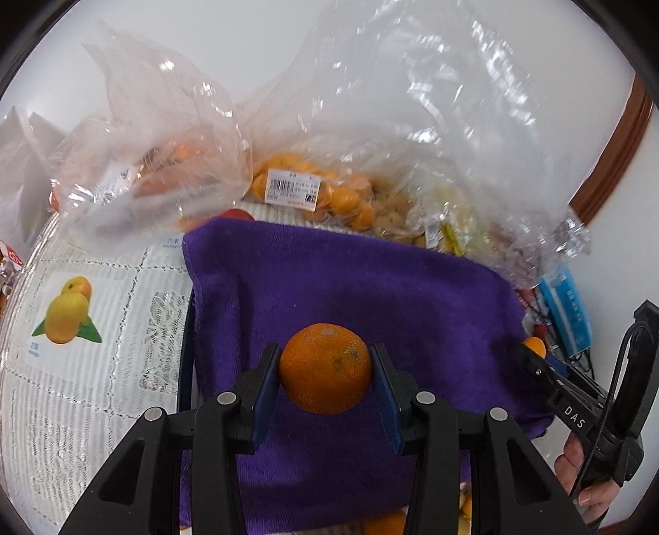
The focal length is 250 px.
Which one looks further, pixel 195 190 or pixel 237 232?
pixel 237 232

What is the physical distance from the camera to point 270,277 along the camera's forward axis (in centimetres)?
19.9

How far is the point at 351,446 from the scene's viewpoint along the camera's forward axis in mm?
145

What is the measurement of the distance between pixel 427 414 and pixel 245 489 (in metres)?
0.12

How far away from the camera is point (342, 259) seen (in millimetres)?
217

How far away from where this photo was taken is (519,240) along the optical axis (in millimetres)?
229

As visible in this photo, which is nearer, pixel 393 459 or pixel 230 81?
pixel 393 459

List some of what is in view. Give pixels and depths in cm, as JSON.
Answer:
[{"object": "purple towel", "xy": [350, 280], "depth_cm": 22.3}]

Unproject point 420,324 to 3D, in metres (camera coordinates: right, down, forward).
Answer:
(0.088, 0.036, 0.222)

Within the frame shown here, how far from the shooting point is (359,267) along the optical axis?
22.5cm

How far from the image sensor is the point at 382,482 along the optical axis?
0.436 feet

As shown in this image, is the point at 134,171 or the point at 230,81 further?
the point at 230,81

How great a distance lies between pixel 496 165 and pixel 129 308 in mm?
332

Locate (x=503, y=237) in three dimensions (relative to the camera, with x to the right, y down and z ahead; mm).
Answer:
(207, -56, 238)

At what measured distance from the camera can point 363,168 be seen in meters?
0.23

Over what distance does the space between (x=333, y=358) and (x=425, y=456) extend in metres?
0.06

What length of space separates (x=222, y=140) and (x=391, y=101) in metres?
0.14

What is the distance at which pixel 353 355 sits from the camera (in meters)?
0.10
